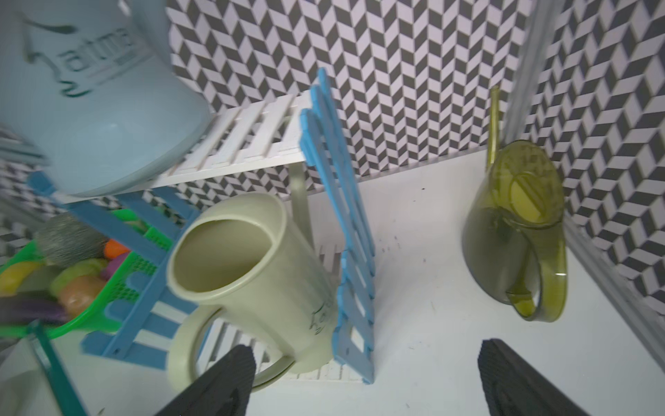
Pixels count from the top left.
1. From the camera's point of view, is the olive can at (515, 231) more than 580 mm away? (Y/N)
N
2. Farther one, point (235, 288) or point (458, 104)?
Point (458, 104).
3. Which one is closer up, point (546, 363) or point (416, 187)?
Point (546, 363) sits closer.
4. How far from the camera would you say point (431, 160) is?
570 mm from the camera.
5. From where the camera sits, does point (393, 182) lie nearer than point (542, 328)? (Y/N)
N
